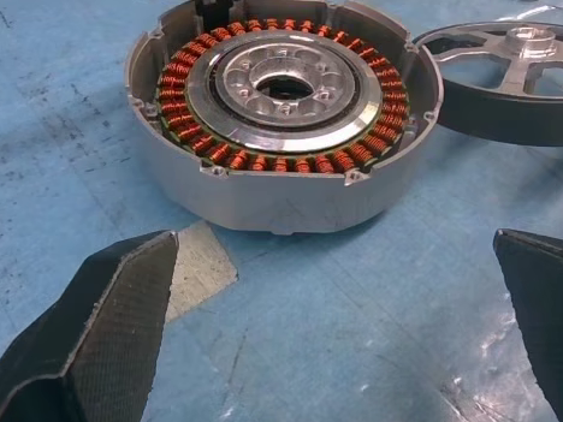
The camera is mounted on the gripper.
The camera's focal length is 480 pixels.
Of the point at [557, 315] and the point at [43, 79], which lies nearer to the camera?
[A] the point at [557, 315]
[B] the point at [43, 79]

[A] the point at [557, 315]

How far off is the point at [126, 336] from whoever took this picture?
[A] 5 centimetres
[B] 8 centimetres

[B] 8 centimetres

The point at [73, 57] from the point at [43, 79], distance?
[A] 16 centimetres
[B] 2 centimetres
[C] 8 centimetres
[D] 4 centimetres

[B] 2 centimetres

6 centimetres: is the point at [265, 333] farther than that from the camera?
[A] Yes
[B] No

[A] Yes

